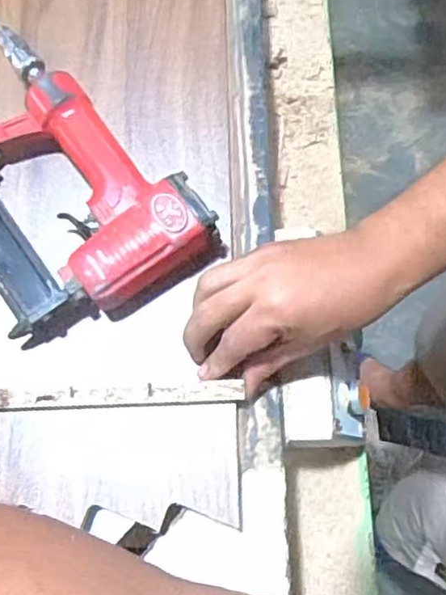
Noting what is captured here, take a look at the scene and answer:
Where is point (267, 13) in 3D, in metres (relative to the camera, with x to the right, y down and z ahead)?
(0.050, -0.322, 0.731)

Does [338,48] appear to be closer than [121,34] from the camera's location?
No

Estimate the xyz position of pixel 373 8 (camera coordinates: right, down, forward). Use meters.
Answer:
(0.379, -0.727, 1.628)

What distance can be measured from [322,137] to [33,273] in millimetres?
363

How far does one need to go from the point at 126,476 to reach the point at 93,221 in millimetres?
199

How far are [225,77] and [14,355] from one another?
0.999 ft

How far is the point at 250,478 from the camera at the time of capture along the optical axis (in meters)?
0.498

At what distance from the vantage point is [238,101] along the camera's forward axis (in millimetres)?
575

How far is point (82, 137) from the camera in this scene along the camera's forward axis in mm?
508

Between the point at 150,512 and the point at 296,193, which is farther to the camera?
the point at 296,193

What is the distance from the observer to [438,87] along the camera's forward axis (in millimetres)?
1555

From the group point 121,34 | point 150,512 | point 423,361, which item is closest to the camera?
point 150,512

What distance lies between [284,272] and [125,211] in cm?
13.6

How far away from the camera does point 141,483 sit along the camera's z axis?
0.477m

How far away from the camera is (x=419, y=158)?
152.3 centimetres

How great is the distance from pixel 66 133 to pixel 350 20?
51.45 inches

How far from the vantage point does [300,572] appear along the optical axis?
1.980 feet

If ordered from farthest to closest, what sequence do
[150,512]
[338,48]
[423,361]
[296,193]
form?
[338,48] > [423,361] > [296,193] > [150,512]

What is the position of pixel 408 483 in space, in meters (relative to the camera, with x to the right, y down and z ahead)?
(0.204, 0.206, 0.702)

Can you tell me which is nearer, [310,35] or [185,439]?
[185,439]

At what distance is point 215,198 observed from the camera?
548 mm

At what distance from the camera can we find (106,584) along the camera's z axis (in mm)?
198
